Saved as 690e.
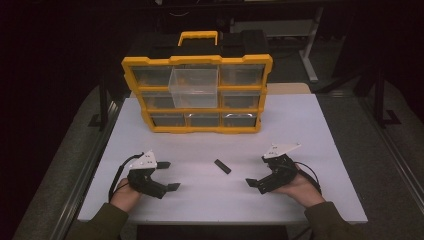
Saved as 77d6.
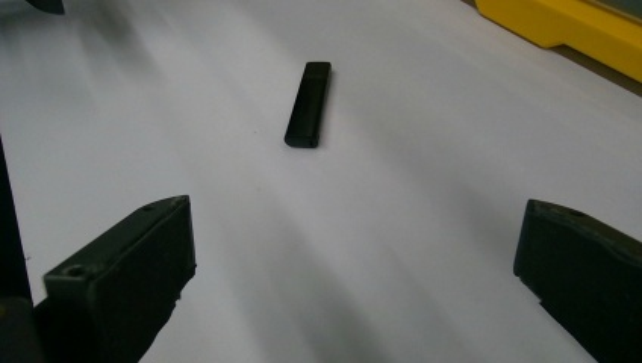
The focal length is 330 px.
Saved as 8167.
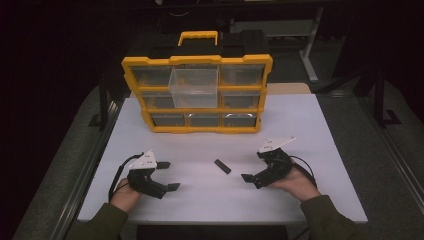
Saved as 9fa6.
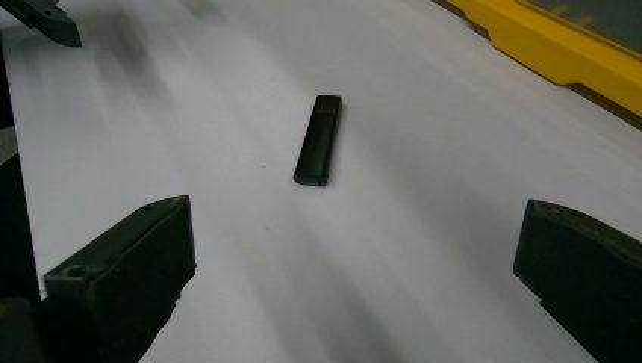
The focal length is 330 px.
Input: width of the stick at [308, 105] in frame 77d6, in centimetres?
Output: 1.6 cm.
